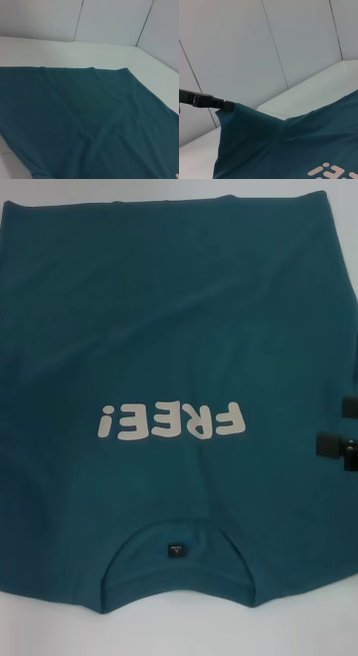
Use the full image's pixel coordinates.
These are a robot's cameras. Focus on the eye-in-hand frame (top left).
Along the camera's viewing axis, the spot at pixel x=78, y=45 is 100.6 centimetres out.
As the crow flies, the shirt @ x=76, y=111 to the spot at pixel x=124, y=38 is 72.7 centimetres.
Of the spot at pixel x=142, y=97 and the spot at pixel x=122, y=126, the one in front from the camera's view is the spot at pixel x=122, y=126.
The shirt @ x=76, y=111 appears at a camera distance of 55.9 centimetres.
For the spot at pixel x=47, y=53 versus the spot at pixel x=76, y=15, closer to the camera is the spot at pixel x=47, y=53.
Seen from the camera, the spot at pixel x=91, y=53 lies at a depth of 96.0 centimetres.
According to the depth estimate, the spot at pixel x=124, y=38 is 117.8 centimetres from the camera.
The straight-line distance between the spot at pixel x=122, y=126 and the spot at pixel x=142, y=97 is 20.1 centimetres.
